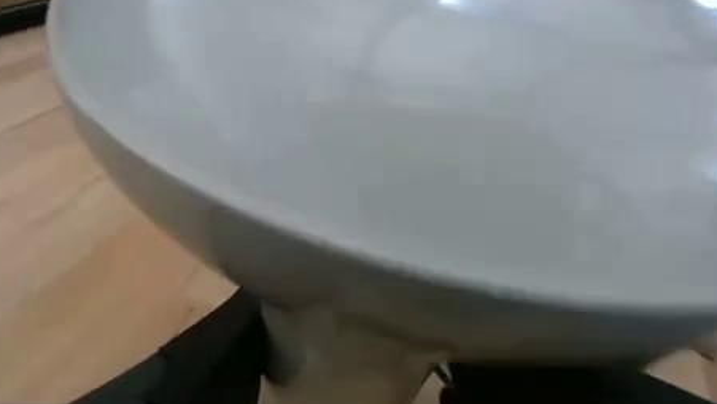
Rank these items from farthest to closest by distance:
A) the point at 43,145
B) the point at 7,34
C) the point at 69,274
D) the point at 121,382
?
the point at 7,34 → the point at 43,145 → the point at 69,274 → the point at 121,382

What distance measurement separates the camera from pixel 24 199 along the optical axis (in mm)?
294

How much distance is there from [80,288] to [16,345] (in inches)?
1.65

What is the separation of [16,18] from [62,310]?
41.9cm

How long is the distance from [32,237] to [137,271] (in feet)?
0.212

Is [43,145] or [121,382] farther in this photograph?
[43,145]

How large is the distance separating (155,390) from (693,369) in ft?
1.080

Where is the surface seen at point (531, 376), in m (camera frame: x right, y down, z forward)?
(0.024, 0.024, 0.073)

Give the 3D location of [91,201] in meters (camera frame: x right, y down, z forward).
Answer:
(-0.167, -0.001, 0.307)

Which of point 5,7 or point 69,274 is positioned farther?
point 5,7

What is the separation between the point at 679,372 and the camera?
296mm

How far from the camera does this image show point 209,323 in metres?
0.081

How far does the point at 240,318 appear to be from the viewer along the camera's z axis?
0.084 meters

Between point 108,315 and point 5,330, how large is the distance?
4.4cm

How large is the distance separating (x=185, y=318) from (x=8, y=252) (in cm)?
10.6

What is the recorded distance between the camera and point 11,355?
0.207 metres

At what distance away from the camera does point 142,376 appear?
0.206ft

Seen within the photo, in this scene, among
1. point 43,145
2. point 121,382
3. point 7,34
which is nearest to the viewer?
point 121,382

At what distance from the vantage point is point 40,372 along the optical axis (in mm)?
204

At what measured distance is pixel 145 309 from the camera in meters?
0.247

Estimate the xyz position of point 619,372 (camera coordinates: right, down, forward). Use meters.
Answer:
(0.034, 0.022, 0.069)

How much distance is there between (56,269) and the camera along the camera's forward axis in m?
0.254

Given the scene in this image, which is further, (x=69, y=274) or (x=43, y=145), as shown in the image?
(x=43, y=145)
